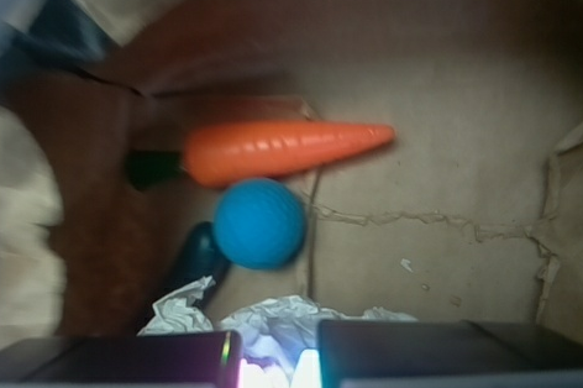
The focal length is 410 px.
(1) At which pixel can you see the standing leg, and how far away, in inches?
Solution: There isn't a standing leg in this view.
(2) Locate the carrot and estimate the distance from the camera (inches).
Solution: (288, 151), 6.9 inches
(3) What's the ball at (260, 224)'s width (inches)? Answer in a sentence.
Solution: The real-world width of the ball at (260, 224) is close to 1.6 inches.
